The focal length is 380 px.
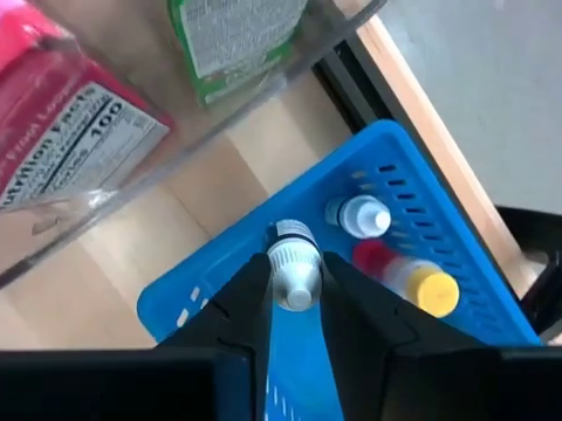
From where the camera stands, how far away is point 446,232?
14.8 cm

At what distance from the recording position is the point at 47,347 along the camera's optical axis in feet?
0.590

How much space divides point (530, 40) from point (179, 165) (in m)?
1.324

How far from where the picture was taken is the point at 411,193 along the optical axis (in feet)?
0.496

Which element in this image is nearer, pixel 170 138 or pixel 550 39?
pixel 170 138

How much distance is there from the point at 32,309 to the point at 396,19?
3.808 ft

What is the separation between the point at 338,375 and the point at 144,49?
162 mm

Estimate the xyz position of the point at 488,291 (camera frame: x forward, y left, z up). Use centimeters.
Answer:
(14.9, -8.0, -3.1)

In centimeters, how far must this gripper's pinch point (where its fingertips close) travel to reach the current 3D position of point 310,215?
8.1

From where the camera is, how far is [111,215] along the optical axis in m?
0.180

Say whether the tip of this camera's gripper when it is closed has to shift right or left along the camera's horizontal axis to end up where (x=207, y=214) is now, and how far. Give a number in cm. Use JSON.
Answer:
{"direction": "left", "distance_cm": 4.2}

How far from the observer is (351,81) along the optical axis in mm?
174

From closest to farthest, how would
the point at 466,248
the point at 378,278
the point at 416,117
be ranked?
1. the point at 466,248
2. the point at 378,278
3. the point at 416,117

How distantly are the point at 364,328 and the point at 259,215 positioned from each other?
0.215 ft

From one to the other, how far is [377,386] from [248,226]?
0.239 feet

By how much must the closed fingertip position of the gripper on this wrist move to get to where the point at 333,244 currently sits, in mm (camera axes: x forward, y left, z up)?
(83, -20, 1)

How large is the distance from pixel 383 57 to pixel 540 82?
1243 mm

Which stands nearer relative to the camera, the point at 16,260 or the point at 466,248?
the point at 466,248

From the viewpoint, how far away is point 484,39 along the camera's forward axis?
1.116m

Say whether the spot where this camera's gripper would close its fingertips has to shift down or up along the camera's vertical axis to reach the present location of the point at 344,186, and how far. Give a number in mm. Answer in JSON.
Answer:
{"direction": "up", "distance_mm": 29}

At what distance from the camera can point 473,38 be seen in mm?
1112

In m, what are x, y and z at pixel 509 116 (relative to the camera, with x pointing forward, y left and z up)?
(1.143, -0.674, 0.278)

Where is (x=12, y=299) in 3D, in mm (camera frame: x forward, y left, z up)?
(176, 128, -43)

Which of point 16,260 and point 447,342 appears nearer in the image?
point 447,342

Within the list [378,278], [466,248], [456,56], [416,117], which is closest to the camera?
[466,248]

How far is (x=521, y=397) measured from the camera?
3.8 cm

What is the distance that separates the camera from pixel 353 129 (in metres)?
0.193
